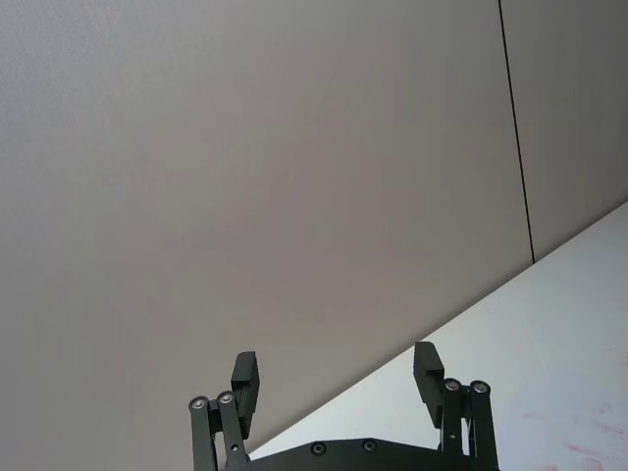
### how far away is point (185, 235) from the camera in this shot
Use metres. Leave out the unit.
0.410

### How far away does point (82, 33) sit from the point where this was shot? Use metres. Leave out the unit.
0.348

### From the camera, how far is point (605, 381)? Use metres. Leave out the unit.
0.388

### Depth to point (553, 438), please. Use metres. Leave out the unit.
0.342

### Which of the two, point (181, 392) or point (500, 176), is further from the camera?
point (500, 176)

